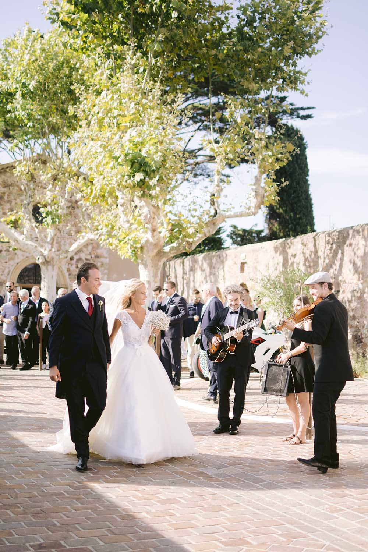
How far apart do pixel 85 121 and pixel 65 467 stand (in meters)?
12.5

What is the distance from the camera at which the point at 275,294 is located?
15.9m

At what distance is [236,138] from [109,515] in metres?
12.9

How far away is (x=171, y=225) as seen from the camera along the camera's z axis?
52.0ft

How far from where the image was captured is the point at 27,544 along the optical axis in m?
3.92

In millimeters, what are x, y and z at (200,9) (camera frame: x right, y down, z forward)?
(407, -6779, 15656)

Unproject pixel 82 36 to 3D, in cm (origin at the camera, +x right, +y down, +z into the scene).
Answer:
(-272, -643, 1656)

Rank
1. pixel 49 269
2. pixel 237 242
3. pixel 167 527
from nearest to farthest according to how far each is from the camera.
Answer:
pixel 167 527, pixel 49 269, pixel 237 242

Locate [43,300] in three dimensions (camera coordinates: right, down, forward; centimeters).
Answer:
(-370, 64, 1619)

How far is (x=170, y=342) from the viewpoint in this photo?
12250 mm

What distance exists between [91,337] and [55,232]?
17.3m

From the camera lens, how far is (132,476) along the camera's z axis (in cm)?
577

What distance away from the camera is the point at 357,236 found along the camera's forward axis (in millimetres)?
14273

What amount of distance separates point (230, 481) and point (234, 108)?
12606 mm

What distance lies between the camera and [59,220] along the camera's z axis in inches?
854

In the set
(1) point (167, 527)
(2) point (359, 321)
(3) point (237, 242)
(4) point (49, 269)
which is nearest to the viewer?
(1) point (167, 527)

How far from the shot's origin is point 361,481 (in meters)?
5.65

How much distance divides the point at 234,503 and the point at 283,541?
33.9 inches

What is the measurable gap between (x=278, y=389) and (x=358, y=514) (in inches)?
107

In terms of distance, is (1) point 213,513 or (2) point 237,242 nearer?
(1) point 213,513

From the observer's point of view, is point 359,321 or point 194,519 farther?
point 359,321

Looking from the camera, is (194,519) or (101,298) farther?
(101,298)

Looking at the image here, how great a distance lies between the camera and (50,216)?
21469 millimetres
